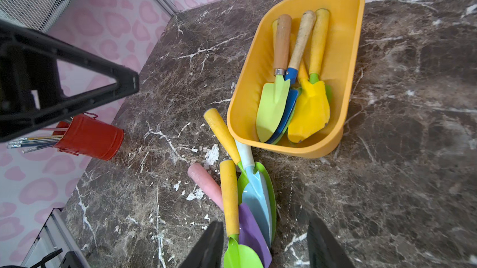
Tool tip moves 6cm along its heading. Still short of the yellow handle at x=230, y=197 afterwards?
yes
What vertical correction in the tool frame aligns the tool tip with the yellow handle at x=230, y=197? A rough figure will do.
down: 12cm
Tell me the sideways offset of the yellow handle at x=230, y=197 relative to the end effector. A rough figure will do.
left: 5cm
